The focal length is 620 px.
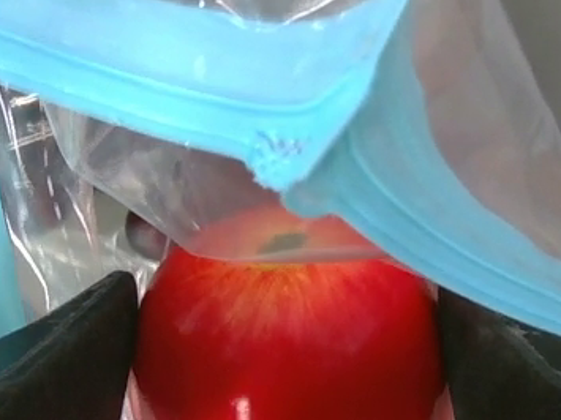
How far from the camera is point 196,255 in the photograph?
13.4cm

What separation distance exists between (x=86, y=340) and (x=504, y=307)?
77 millimetres

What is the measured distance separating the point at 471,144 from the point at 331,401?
0.295ft

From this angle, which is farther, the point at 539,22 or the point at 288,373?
the point at 539,22

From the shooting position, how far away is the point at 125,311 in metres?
0.134

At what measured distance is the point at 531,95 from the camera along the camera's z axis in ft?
0.559

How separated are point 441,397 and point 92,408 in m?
0.072

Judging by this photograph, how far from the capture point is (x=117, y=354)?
12.9cm

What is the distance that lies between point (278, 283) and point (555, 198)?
9.4 cm

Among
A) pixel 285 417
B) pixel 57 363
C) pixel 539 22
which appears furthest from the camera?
pixel 539 22

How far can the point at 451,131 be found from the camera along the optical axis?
0.172 meters

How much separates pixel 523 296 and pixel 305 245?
0.043 m

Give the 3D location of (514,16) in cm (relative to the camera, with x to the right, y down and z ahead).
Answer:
(6.5, -5.4, 16.7)

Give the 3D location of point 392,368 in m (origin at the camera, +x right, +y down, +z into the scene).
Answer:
(0.023, 0.032, 0.123)

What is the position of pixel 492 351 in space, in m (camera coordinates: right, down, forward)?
(0.038, 0.025, 0.108)

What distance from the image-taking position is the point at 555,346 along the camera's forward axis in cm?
9.6

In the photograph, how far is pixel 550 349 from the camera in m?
0.096

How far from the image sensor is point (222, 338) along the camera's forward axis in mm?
123

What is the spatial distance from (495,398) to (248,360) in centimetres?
4.6

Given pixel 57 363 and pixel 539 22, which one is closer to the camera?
pixel 57 363

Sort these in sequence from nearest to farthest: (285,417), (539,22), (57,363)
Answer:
(57,363), (285,417), (539,22)

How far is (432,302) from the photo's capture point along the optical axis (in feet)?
0.445
